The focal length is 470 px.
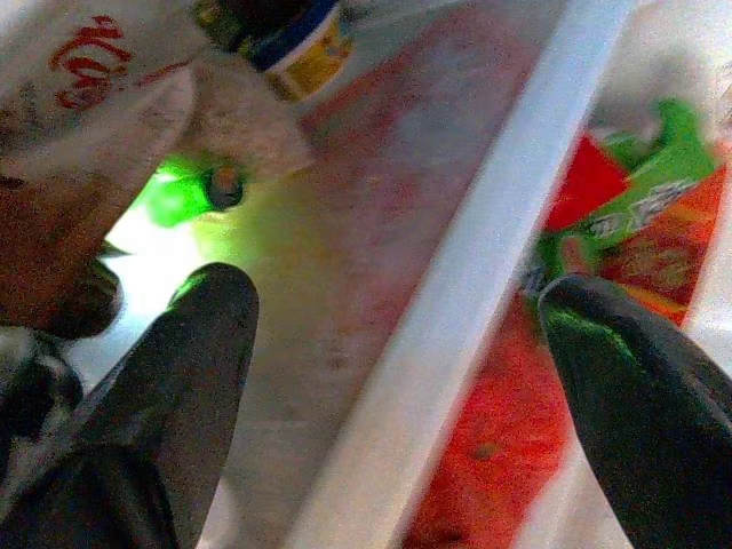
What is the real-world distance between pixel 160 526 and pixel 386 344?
136mm

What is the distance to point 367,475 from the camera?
0.161 metres

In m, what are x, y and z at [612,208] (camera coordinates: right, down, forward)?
(0.155, -0.041, 0.302)

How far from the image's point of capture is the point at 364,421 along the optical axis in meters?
0.174

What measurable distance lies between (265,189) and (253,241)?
4.7 cm

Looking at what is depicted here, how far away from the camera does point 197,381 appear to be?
66mm

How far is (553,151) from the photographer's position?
207 mm

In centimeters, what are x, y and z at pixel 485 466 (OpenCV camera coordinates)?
(6.8, 11.6, 28.2)

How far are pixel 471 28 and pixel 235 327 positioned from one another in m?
0.299

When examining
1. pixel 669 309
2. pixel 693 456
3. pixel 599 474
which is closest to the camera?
pixel 693 456

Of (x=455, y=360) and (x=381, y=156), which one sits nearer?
(x=455, y=360)

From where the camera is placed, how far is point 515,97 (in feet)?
0.799

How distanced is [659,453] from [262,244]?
10.12 inches

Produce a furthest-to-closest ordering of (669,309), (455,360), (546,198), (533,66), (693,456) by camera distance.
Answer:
(669,309) > (533,66) > (546,198) > (455,360) > (693,456)

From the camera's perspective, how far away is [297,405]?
0.198 m

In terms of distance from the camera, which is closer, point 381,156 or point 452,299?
point 452,299

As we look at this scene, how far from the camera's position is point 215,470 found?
0.250 feet

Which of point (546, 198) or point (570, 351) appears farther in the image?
point (546, 198)

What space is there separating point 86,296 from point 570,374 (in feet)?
1.072

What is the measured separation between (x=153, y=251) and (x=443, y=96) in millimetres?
250

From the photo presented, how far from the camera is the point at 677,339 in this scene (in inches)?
2.75

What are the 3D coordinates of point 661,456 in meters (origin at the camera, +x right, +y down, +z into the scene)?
(0.041, 0.026, 0.066)

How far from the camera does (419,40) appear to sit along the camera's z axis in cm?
34.2
